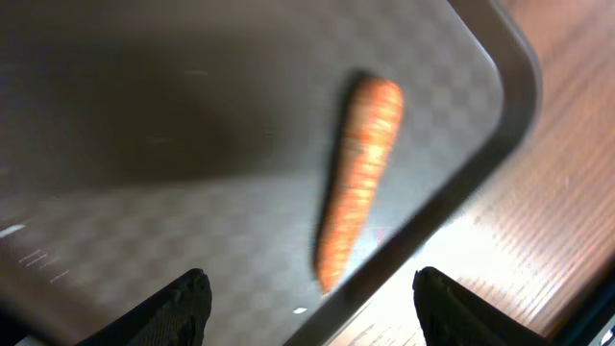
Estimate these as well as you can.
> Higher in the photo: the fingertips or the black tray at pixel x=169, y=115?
The black tray at pixel x=169, y=115.
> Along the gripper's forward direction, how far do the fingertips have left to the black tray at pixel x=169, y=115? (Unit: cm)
9.9 cm.
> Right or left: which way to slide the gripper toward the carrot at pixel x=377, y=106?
Right.
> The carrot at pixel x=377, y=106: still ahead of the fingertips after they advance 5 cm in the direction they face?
Yes.
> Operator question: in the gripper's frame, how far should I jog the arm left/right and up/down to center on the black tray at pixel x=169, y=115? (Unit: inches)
3.0 in to the left, then 1.0 in up.
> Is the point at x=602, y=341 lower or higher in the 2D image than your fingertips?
Lower.
